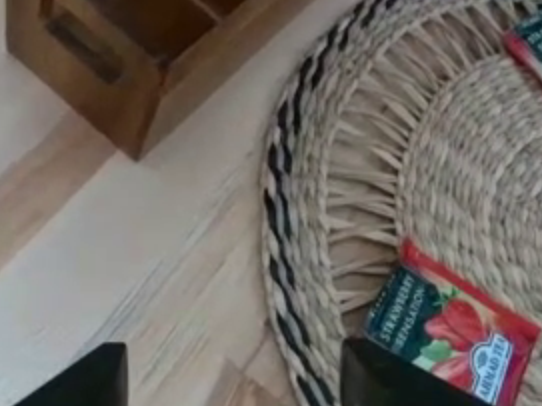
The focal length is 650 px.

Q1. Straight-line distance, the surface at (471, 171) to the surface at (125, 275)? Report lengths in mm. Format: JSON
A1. {"estimate_mm": 180}

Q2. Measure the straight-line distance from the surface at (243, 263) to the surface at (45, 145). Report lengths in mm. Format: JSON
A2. {"estimate_mm": 97}

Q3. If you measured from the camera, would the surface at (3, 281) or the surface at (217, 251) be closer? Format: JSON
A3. {"estimate": "surface at (3, 281)"}

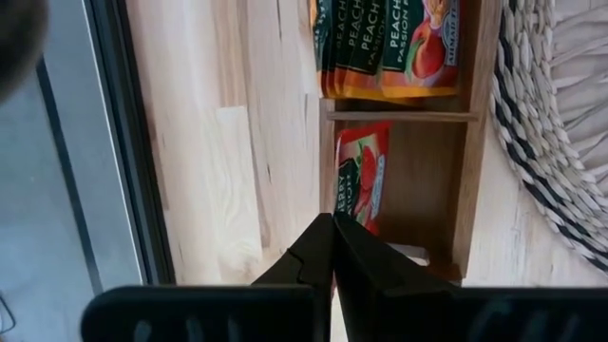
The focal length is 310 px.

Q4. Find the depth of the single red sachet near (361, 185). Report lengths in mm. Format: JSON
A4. {"estimate_mm": 152}

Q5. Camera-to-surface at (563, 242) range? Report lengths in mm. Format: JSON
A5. {"estimate_mm": 184}

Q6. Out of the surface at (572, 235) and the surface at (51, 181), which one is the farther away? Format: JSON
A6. {"estimate": "surface at (51, 181)"}

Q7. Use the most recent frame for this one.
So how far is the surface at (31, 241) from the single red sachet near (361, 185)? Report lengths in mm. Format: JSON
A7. {"estimate_mm": 2320}

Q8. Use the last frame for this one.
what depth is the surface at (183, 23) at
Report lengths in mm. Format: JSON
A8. {"estimate_mm": 226}

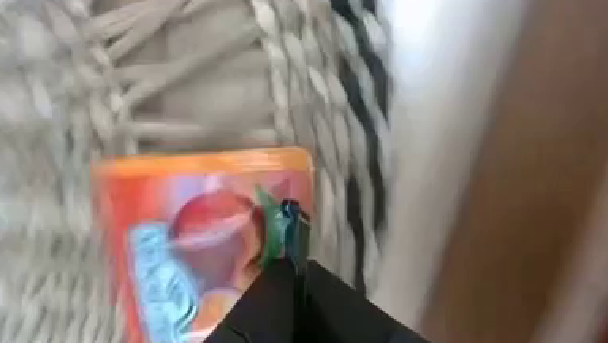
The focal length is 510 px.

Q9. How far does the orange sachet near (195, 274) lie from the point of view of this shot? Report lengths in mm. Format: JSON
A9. {"estimate_mm": 120}

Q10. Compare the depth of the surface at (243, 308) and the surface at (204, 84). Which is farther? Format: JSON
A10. {"estimate": "surface at (204, 84)"}

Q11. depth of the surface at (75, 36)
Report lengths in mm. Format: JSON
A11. {"estimate_mm": 109}

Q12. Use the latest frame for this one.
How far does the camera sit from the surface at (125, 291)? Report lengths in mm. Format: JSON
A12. {"estimate_mm": 122}

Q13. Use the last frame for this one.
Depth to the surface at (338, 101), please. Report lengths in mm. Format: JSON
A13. {"estimate_mm": 120}

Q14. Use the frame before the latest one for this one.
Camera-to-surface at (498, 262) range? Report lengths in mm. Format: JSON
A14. {"estimate_mm": 200}

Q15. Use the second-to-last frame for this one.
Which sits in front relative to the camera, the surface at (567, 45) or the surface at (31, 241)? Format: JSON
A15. {"estimate": "surface at (567, 45)"}

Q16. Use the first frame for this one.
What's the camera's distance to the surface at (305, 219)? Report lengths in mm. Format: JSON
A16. {"estimate_mm": 289}

